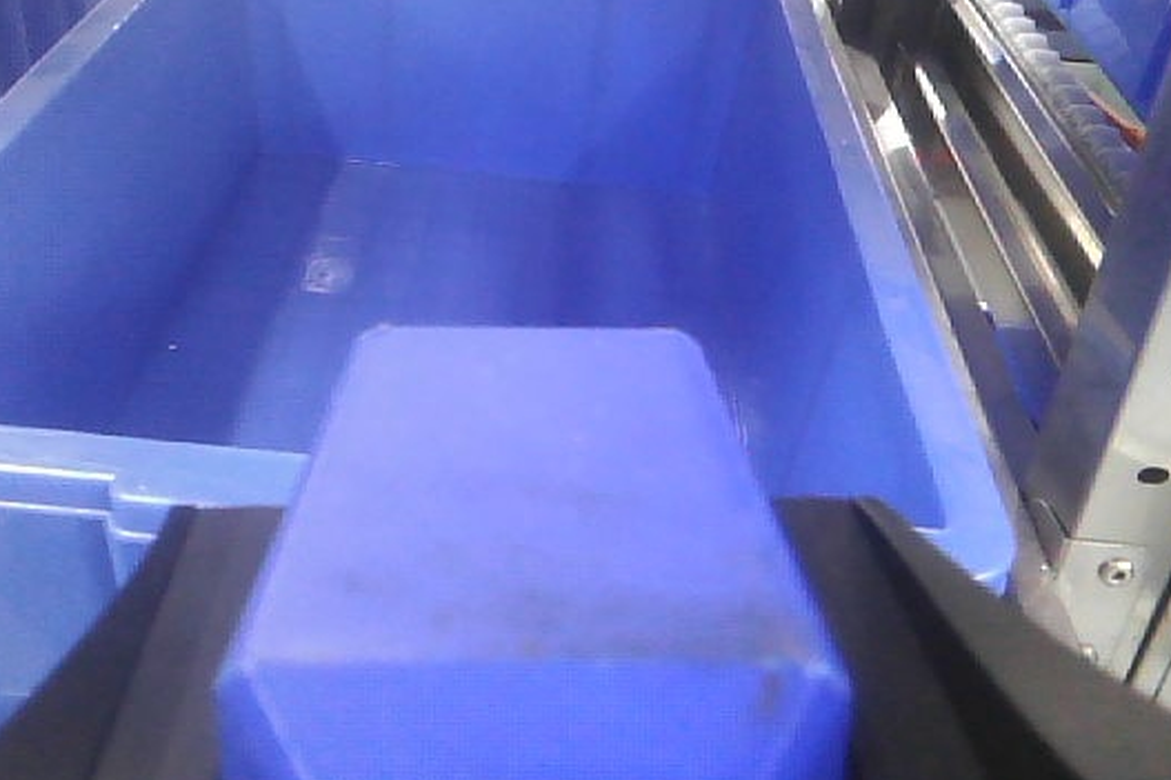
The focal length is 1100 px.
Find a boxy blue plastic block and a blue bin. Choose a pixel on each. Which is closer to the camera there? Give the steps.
Boxy blue plastic block: pixel (532, 625), depth ≈ 7.0 cm
Blue bin: pixel (329, 125), depth ≈ 73.7 cm
Compare the depths: 7.0 < 73.7
Closer to the camera: boxy blue plastic block
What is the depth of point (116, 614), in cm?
9.0
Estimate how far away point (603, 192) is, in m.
0.738
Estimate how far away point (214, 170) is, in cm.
65.4
